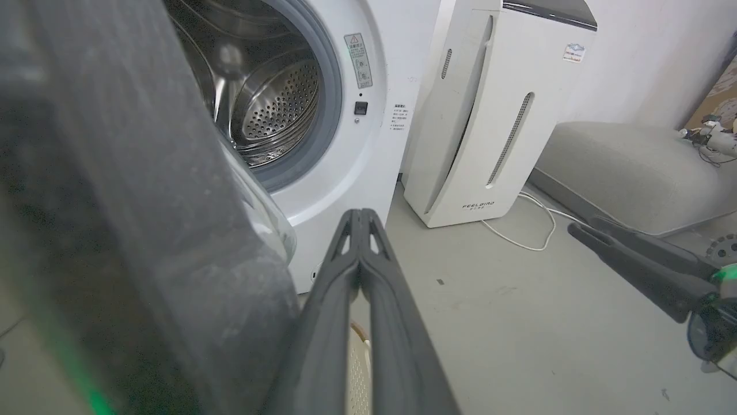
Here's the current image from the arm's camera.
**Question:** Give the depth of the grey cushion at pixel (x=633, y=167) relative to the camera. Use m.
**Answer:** 0.976 metres

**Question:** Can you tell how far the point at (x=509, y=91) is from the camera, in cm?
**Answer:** 72.6 centimetres

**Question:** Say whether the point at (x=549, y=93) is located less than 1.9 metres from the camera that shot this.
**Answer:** Yes

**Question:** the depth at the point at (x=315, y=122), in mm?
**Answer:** 483 millimetres

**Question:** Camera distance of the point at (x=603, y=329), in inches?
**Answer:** 29.6 inches

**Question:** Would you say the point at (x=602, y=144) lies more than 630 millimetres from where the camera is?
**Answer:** Yes

